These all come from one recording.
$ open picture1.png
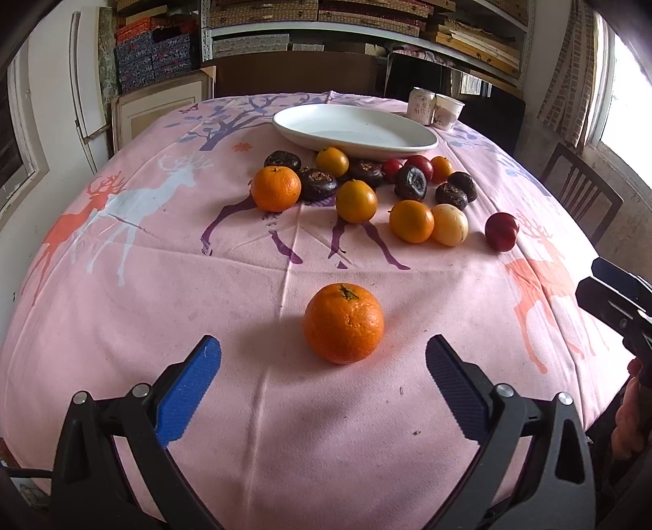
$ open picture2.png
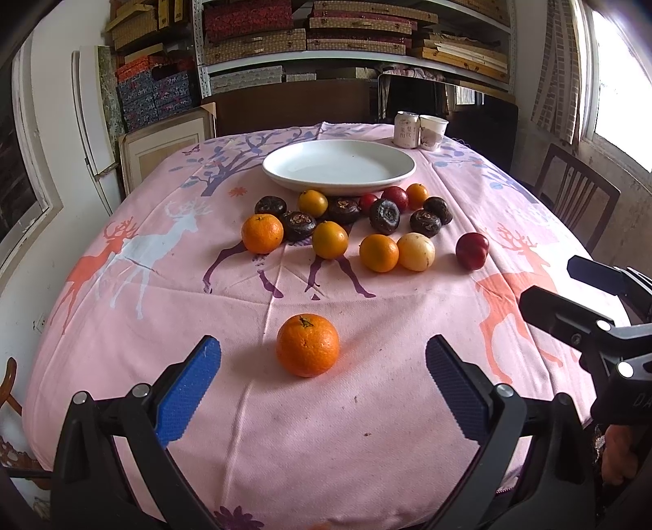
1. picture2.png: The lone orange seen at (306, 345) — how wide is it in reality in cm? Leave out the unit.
4.4
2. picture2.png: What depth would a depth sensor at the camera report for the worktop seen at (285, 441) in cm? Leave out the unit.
13.2
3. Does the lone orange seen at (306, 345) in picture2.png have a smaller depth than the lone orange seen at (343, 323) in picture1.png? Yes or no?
No
